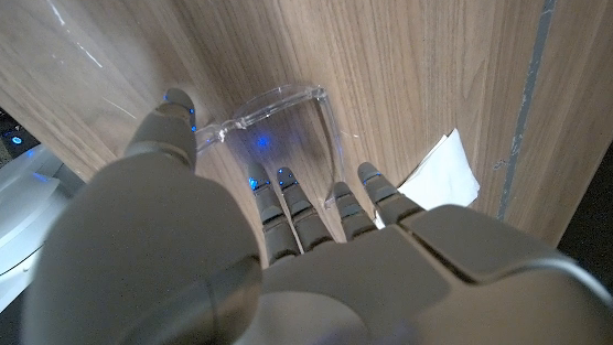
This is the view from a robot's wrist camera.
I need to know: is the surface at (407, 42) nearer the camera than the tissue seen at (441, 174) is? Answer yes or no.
Yes
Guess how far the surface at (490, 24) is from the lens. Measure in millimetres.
Roughly 273 millimetres from the viewpoint.
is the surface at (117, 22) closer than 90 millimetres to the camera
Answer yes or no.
No
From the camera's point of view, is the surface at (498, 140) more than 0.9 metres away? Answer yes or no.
No
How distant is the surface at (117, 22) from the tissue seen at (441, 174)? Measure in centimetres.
36.9 centimetres or so.
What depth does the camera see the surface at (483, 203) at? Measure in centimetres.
I'd say 44.4 centimetres.
